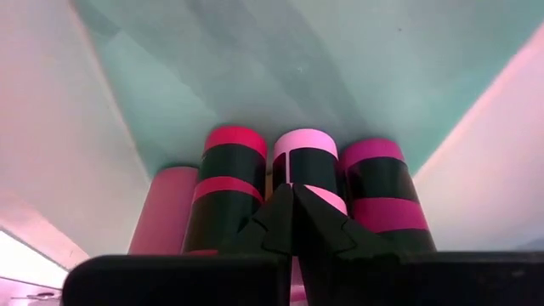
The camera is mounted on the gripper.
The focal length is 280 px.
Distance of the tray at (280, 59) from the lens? 11.4 centimeters
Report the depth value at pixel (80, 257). 30.8 centimeters
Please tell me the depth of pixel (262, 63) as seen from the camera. 11.5 centimeters
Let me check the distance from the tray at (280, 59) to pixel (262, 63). 0.8 centimeters
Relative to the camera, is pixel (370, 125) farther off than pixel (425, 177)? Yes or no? no
